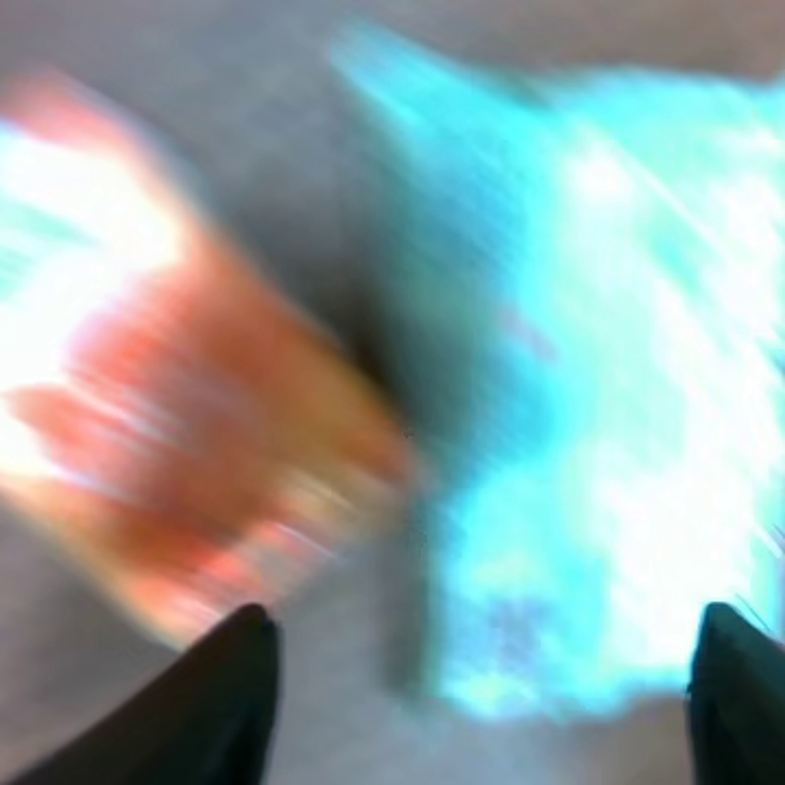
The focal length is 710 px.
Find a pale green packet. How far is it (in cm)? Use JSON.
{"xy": [605, 199], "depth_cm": 11.5}
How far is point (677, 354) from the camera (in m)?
0.12
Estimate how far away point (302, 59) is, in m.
0.13
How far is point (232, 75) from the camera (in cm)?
12.5
